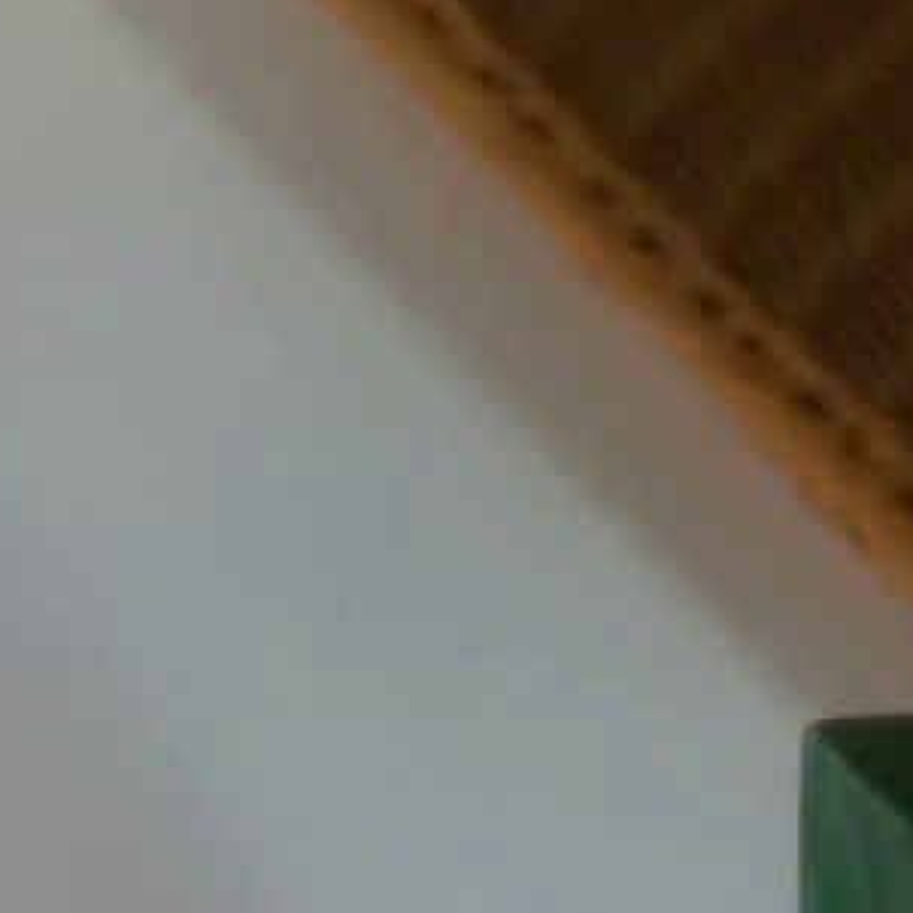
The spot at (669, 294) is 6.3 cm above the table.
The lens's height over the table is 34.4 cm.
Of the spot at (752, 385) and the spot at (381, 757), the spot at (752, 385) is higher.
